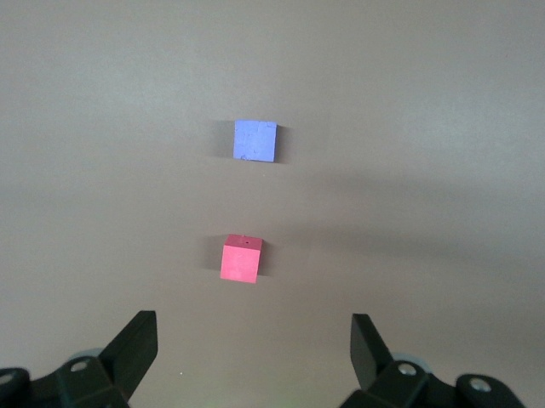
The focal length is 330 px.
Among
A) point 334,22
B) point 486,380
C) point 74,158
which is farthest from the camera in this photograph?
point 74,158

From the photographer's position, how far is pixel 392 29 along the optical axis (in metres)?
0.516

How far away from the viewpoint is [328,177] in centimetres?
56.8

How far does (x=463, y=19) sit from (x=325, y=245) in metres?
0.425

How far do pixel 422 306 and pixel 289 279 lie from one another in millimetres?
258

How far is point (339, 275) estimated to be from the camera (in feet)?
1.993

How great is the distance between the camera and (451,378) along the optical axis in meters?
0.653

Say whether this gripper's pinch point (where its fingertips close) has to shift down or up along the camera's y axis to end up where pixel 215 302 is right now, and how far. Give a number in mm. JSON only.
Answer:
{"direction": "down", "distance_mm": 116}

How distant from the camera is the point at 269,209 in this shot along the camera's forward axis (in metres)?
0.581

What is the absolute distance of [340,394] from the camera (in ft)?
2.180

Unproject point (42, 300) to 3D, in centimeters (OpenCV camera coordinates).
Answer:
(-44.4, 17.7, 62.3)

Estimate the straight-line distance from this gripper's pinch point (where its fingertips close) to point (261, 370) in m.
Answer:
0.555

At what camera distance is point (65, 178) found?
0.571 meters

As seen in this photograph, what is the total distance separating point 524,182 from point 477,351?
1.102 feet

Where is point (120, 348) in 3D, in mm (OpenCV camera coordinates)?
(-55, 50, 116)

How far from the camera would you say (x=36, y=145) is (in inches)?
22.00

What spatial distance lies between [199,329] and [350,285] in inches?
11.83

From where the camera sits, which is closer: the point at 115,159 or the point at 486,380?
the point at 486,380

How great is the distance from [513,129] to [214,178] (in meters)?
0.512

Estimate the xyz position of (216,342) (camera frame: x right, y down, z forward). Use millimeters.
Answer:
(-114, 264, 641)

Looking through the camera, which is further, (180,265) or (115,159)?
(180,265)

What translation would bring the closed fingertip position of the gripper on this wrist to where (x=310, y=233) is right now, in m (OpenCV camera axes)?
(0.073, -0.016, 0.426)

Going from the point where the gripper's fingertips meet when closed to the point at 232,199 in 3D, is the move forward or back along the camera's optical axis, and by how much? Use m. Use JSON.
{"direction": "forward", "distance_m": 0.413}

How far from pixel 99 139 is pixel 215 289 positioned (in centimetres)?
33.3

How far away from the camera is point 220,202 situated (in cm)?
57.9

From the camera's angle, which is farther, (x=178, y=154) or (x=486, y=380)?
(x=178, y=154)

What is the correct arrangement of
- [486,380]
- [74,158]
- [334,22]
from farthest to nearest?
1. [74,158]
2. [334,22]
3. [486,380]
